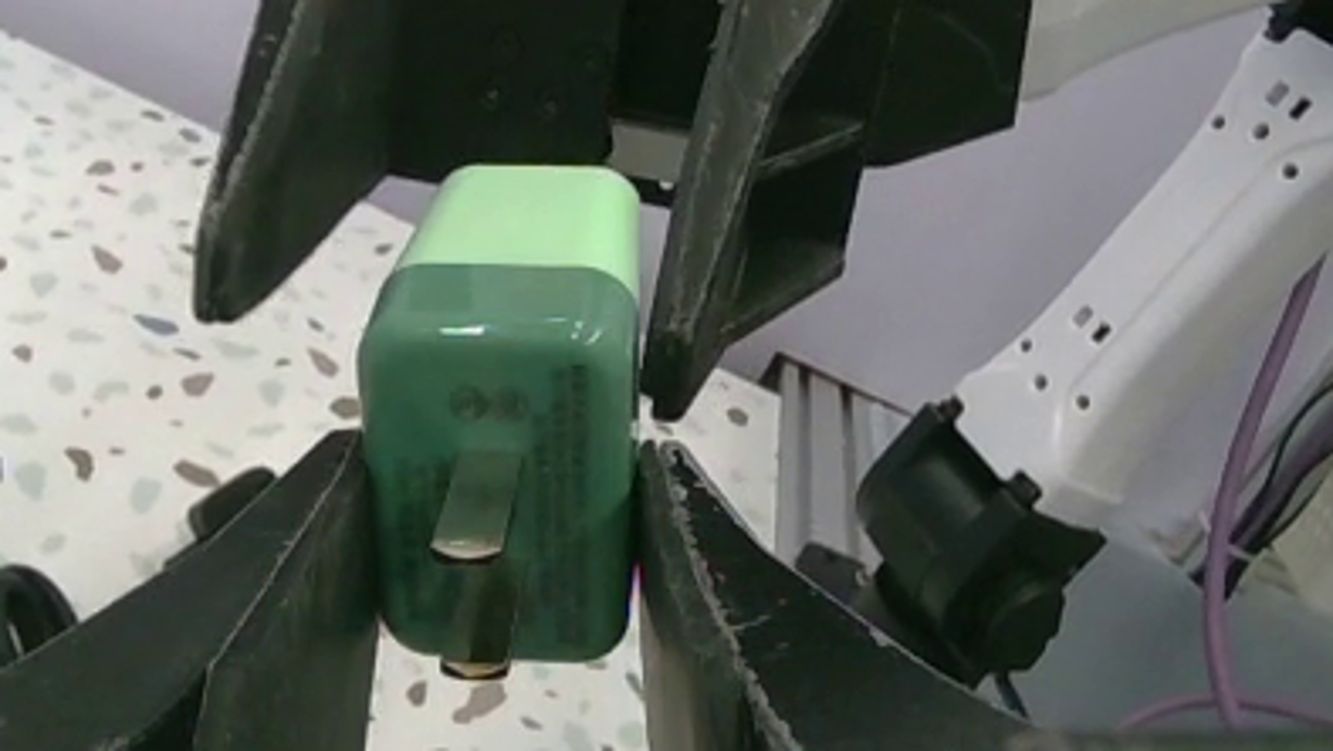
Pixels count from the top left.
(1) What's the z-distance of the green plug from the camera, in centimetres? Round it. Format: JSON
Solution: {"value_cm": 12}
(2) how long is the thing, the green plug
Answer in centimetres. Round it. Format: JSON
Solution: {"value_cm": 6}
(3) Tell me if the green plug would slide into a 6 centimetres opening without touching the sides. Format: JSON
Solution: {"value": true}
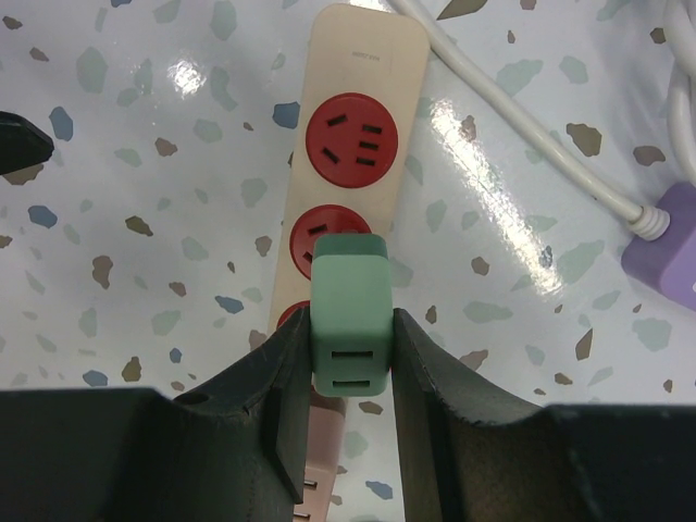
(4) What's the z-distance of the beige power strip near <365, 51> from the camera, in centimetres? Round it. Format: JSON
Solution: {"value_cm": 16}
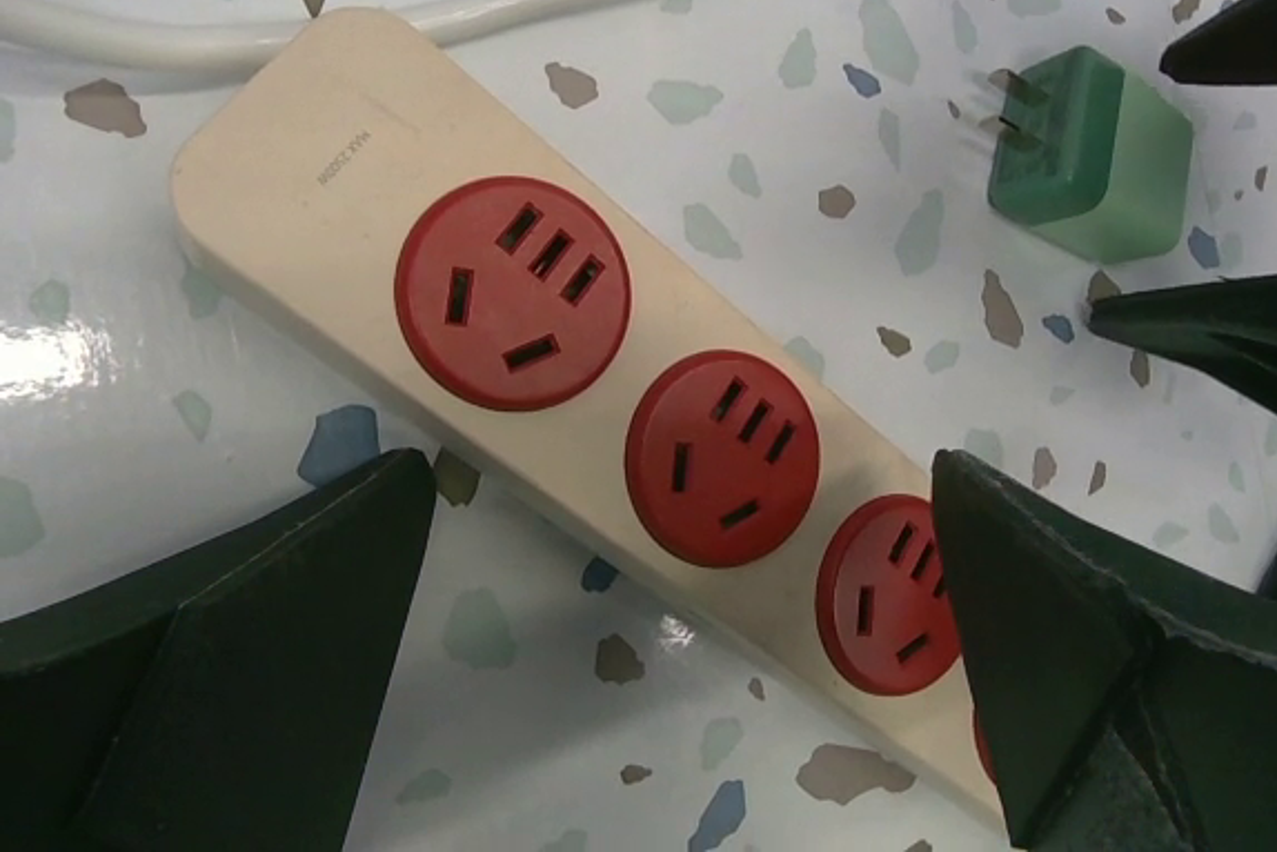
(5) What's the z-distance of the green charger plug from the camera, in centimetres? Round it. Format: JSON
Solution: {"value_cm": 20}
